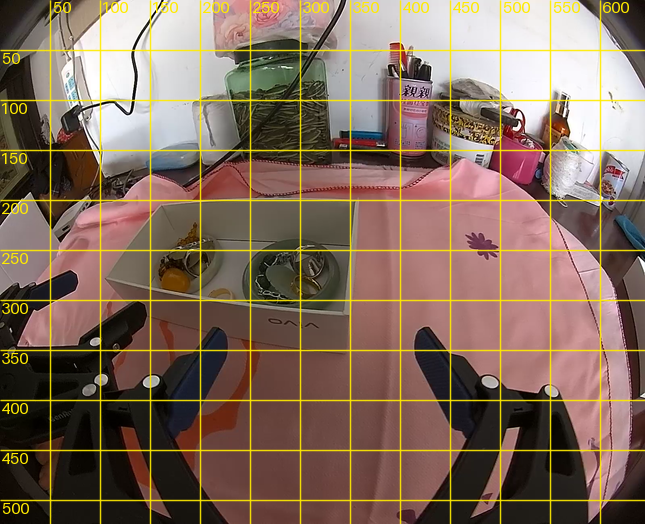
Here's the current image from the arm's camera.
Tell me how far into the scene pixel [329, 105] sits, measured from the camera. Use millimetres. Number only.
335
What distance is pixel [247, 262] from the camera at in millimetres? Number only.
199
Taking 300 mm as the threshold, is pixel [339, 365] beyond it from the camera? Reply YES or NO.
NO
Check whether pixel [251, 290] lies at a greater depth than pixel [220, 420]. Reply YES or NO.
YES
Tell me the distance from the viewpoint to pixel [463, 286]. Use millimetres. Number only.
166
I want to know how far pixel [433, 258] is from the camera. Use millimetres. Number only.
187
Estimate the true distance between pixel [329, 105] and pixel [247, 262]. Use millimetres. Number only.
293
